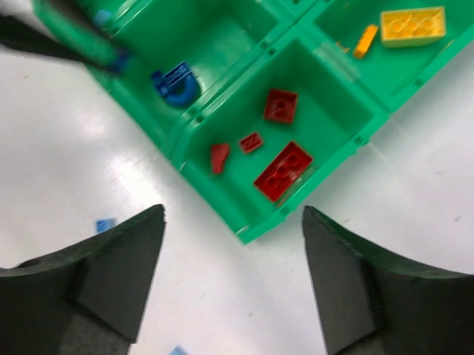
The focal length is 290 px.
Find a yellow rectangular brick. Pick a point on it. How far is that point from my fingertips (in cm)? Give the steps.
Where the fingertips would meet: at (232, 212), depth ≈ 14.9 cm
Yellow rectangular brick: at (412, 26), depth ≈ 31.0 cm
Ahead = object depth − fingertip depth = 31.0 − 14.9 = 16.1 cm
Right of the fingertips ≈ 18.9 cm
Down from the fingertips ≈ -18.0 cm
Straight-line distance = √(ahead² + right² + down²) = √(16.1² + 18.9² + (-18.0)²) = 30.7 cm
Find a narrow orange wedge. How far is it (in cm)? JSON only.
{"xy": [364, 41], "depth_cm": 31.7}
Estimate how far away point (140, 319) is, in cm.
11.7
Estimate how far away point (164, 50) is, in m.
0.34
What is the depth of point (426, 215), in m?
0.32
